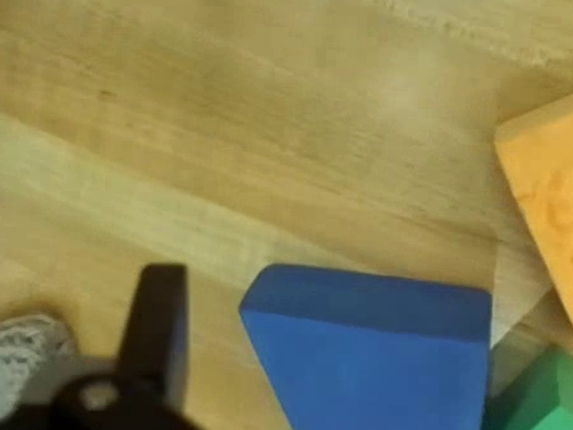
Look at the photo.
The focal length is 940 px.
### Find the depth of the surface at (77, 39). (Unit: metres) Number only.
0.309

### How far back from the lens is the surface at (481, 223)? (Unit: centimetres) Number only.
29.3

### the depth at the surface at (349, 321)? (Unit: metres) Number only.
0.275

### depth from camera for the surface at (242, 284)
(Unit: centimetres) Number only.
32.0

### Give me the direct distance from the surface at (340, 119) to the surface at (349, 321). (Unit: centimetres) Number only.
6.4

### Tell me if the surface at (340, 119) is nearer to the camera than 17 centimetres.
No

